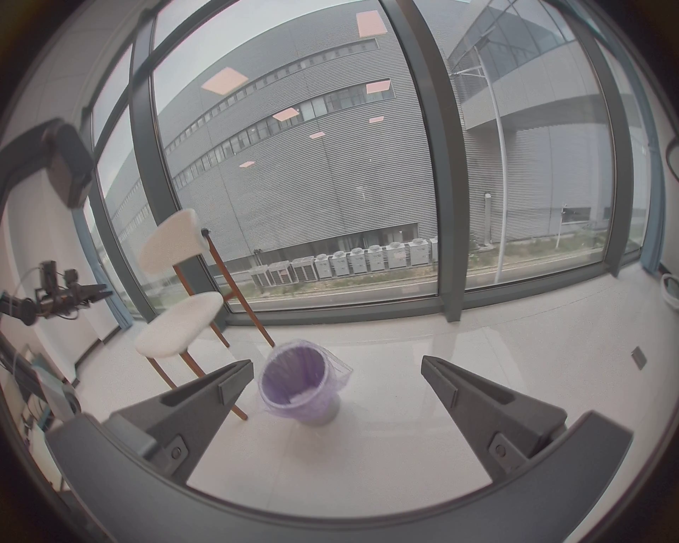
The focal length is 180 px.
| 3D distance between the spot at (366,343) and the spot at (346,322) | 18.8 cm |
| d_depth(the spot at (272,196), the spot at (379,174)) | 13.9 cm |
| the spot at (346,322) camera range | 96.8 cm |
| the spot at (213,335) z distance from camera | 112.0 cm |
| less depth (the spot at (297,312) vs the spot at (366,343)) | the spot at (366,343) |
